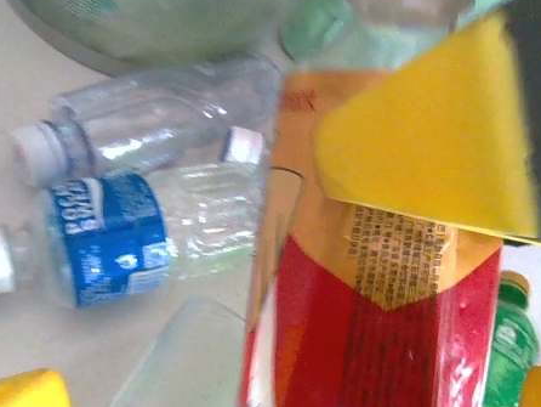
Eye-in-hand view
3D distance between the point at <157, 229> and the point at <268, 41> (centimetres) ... 26.3
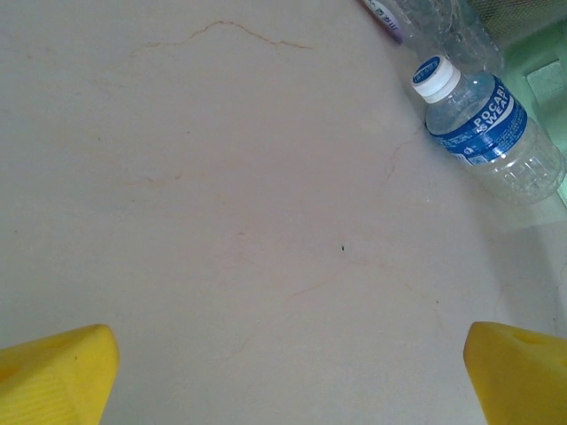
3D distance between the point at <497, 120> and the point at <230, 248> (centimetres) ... 22.4
